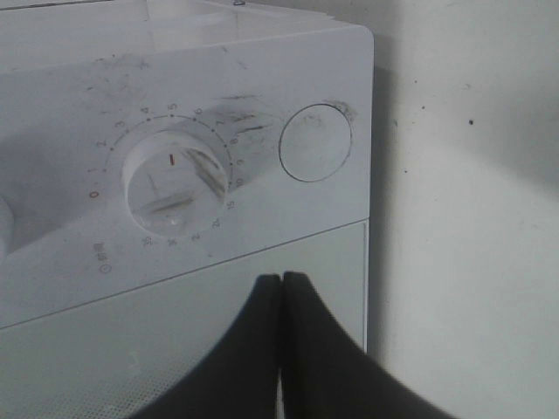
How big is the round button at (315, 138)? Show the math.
True size ≈ 3.5 cm
Opposite edges: (315, 105), (315, 182)
Size in the image = 182 − 105 = 77 px
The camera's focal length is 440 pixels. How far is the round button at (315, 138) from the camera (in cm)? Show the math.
Depth = focal length × true size / size in the image = 440 × 3.5 / 77 = 20.0 cm
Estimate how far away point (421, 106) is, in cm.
19.2
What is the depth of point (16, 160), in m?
0.147
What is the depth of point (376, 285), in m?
0.267
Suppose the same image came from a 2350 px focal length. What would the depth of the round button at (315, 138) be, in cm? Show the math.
Depth = focal length × true size / size in the image = 2350 × 3.5 / 77 = 106.8 cm
